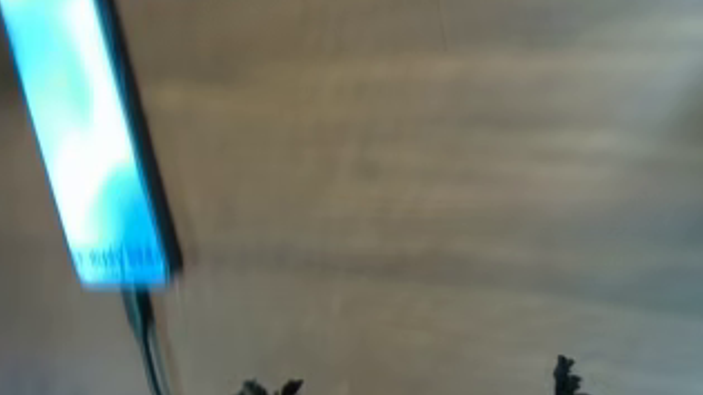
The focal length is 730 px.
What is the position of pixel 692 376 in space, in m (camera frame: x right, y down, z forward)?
(0.107, 0.056, 0.218)

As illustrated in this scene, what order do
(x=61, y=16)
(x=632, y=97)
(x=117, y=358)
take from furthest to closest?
(x=117, y=358) > (x=61, y=16) > (x=632, y=97)

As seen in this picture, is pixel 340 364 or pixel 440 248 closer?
pixel 440 248

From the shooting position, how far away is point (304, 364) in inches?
12.52

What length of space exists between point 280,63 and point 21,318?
0.865 feet

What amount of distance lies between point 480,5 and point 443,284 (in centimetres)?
10.1

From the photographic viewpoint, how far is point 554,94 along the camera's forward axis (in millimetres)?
219

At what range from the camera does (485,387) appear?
266mm

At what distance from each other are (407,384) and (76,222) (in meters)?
0.188

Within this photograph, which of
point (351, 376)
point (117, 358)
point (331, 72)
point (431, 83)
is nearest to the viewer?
point (431, 83)

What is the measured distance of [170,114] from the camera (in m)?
0.325

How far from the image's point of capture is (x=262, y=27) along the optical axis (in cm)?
28.1

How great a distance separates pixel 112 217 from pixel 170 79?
77mm

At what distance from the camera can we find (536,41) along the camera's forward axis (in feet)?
0.715

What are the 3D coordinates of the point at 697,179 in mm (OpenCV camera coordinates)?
(101, -5, 201)

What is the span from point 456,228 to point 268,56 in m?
0.099

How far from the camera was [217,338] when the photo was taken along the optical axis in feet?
1.140

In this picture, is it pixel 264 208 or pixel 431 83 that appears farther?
pixel 264 208

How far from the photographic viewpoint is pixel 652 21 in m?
0.196

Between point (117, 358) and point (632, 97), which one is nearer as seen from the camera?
point (632, 97)

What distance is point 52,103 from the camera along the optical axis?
356 millimetres

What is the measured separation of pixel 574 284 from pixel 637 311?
0.070ft

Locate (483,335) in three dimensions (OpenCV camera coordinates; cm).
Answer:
(4.8, 5.0, 26.0)
